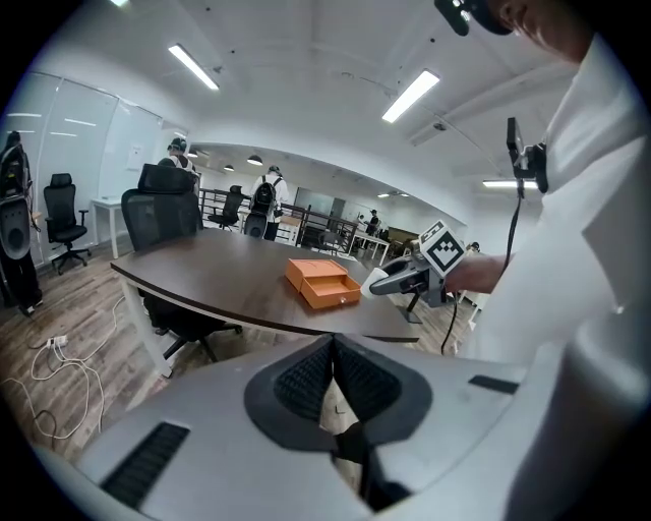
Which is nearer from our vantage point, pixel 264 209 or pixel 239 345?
pixel 239 345

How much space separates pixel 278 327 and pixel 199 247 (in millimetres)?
625

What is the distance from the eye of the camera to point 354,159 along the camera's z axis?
10.445 ft

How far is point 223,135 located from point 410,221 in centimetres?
643.0

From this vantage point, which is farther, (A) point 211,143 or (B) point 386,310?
(A) point 211,143

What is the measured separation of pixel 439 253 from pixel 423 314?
2699 millimetres

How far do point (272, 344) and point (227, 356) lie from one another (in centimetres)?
36.3

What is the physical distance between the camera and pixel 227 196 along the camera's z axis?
3.006 meters

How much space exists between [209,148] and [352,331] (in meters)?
7.533

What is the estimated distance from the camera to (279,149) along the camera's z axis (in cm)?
295.4

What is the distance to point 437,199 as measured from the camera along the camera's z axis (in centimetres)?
369.7

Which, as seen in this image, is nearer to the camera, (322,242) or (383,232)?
(322,242)

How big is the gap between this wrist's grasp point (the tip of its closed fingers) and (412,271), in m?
0.224

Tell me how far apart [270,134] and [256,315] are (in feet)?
13.159

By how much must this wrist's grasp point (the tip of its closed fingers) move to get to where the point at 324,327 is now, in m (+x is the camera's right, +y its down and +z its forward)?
(-0.017, 0.146, 0.323)

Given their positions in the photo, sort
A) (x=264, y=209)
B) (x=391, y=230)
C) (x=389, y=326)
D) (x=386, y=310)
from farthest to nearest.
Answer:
(x=391, y=230)
(x=264, y=209)
(x=386, y=310)
(x=389, y=326)

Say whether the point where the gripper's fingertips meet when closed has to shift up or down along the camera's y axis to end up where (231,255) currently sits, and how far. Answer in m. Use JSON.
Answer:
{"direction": "up", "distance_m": 0.073}

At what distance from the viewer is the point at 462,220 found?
3.919m

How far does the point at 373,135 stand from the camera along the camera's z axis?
296.1cm

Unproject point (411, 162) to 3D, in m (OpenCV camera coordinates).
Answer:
(2.133, -2.508, 3.269)

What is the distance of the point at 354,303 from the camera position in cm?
61.2

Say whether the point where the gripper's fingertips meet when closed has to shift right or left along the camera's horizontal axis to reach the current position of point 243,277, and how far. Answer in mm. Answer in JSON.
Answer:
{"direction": "left", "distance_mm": 336}

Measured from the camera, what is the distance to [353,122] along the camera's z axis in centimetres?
280.0

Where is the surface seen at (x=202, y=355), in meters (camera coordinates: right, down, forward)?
(-0.879, 0.674, 0.797)

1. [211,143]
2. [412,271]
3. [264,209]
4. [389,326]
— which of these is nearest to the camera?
[412,271]

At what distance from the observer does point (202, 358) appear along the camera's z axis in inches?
30.60

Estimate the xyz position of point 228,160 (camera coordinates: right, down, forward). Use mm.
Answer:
(-3831, -3835, 4679)
